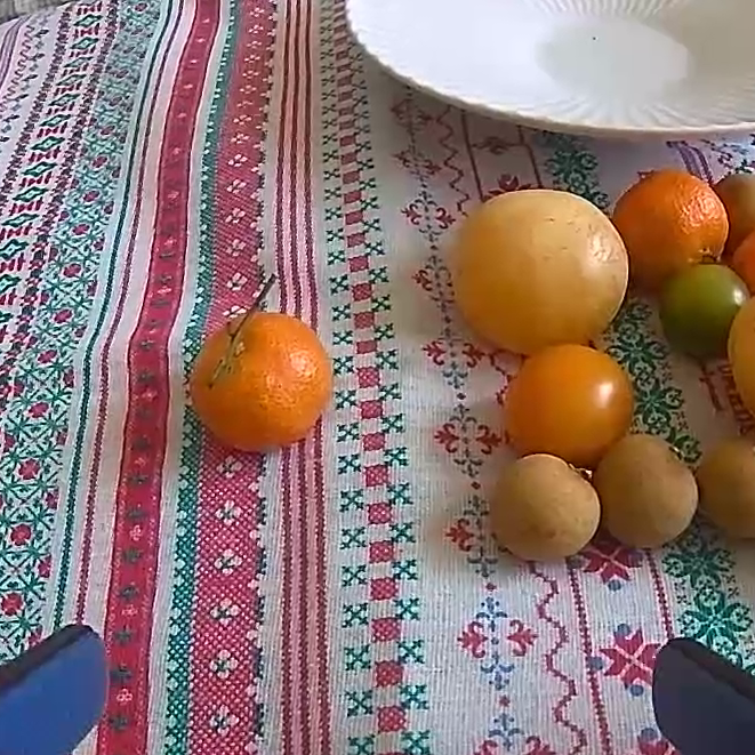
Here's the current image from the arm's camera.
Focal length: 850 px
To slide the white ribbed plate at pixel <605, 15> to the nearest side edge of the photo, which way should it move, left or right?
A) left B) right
B

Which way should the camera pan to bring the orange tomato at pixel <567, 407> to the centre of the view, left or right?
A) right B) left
A

